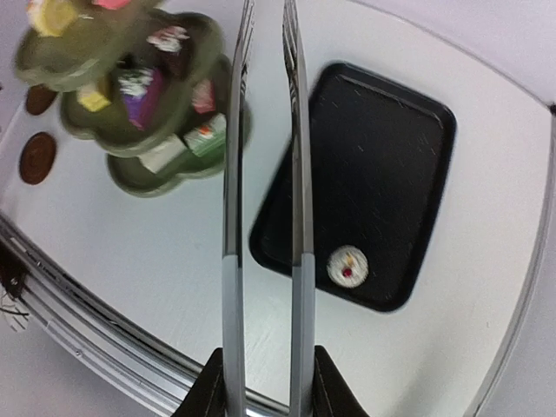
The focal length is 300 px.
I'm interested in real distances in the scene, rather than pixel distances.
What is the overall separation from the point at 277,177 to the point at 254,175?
39mm

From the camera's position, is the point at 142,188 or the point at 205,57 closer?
the point at 205,57

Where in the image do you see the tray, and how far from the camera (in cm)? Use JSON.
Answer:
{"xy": [382, 156], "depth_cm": 42.9}

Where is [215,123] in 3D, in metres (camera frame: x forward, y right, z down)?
(0.408, -0.080, -0.121)

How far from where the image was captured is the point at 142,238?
0.431 meters

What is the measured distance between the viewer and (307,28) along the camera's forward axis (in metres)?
0.478

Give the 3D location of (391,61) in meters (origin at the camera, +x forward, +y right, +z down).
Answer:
(0.458, 0.212, -0.263)

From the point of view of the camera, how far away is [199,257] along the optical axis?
0.422 metres

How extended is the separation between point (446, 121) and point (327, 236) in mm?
277

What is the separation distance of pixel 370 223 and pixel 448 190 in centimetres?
14.6

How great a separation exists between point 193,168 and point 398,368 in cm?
43.1

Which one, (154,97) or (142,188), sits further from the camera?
(142,188)

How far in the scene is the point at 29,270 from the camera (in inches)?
16.80

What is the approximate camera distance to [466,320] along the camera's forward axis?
1.244ft

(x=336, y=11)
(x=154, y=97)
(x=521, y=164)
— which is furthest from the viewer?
(x=336, y=11)

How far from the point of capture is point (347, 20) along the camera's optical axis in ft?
1.568

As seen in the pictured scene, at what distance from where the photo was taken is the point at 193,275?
418 mm

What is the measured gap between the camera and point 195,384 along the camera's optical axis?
2.78 inches
